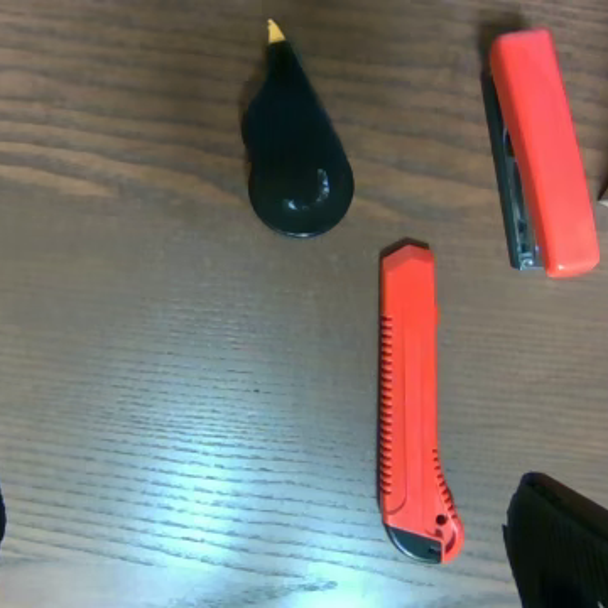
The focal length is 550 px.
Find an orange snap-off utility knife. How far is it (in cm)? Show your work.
Pixel: (423, 522)
Endpoints: (392, 252), (426, 561)
Apparent size = sqrt((426 - 392)**2 + (561 - 252)**2) = 311 px
Physical size ~ 14.5 cm
Distance from the camera = focal length * physical size / apparent size = 550 * 14.5 / 311 = 25.6 cm
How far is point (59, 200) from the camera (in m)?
0.26
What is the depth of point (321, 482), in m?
0.27
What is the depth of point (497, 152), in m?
0.25
